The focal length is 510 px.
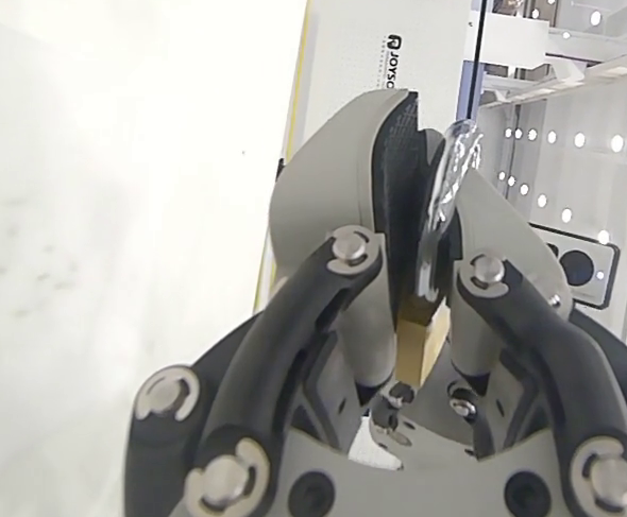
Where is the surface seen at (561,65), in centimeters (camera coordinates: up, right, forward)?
(352.2, 456.6, 839.5)

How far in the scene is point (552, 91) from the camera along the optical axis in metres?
8.903

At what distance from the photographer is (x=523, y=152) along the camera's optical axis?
31.047 ft

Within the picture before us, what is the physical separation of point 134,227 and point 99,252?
3.7cm

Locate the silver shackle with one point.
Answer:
(451, 169)

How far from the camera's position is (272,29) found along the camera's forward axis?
0.533 m

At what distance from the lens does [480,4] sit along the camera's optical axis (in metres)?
2.722

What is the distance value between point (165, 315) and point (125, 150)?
0.171 metres

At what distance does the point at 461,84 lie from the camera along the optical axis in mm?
2929

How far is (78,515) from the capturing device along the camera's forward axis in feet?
1.309

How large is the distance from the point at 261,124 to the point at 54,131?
0.346 meters

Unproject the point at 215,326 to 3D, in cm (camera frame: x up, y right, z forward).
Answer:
(-7.1, -10.4, 61.4)

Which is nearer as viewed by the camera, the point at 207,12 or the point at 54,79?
the point at 54,79

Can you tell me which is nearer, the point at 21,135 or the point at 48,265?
the point at 21,135

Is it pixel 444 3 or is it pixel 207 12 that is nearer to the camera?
pixel 207 12

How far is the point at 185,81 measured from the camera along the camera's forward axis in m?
0.376

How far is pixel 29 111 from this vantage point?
0.239 meters

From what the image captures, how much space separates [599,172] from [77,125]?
10110 mm
